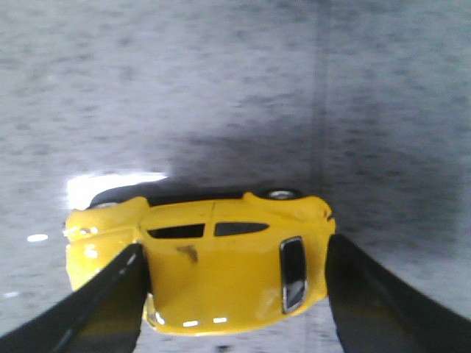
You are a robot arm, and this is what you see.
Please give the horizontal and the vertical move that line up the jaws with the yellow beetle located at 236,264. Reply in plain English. Needs 0.002 meters left and 0.006 meters up to point at the yellow beetle located at 236,264.
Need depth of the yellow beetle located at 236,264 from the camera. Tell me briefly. Estimated at 0.108 meters.
